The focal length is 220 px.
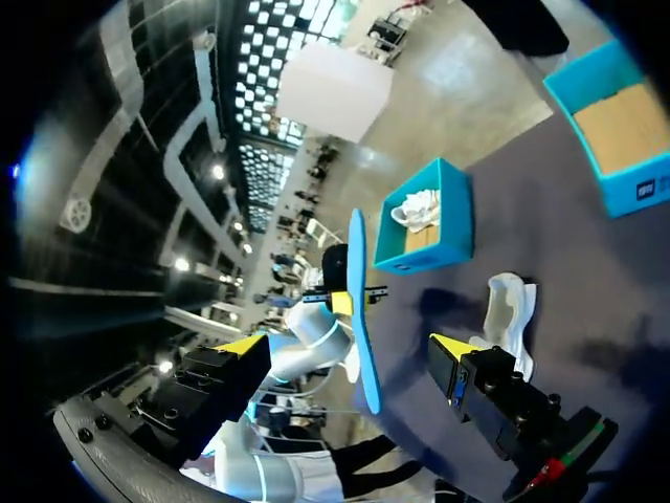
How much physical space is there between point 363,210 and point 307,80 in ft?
12.49

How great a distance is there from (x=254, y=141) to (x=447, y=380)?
847.5 centimetres

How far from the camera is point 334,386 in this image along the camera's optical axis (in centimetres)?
302.4

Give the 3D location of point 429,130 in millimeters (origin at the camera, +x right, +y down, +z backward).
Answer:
(1071, -1704, -2463)

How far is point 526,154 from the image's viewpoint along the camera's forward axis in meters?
0.41

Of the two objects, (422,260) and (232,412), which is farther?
(422,260)

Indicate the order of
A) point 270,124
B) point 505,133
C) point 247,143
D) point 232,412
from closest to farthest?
point 232,412 → point 505,133 → point 270,124 → point 247,143

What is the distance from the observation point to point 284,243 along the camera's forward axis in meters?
7.46

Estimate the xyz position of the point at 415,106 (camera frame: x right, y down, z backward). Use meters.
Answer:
(1.134, -2.628, -3.054)

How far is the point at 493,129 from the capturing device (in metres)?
1.39

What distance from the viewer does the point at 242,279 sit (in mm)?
7389

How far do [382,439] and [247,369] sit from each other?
5.140 feet

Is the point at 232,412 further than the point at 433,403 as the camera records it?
No

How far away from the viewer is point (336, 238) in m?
4.71

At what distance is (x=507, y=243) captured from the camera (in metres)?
0.46

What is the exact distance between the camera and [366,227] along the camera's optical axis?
143.80 inches

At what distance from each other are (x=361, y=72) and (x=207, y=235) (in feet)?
23.78
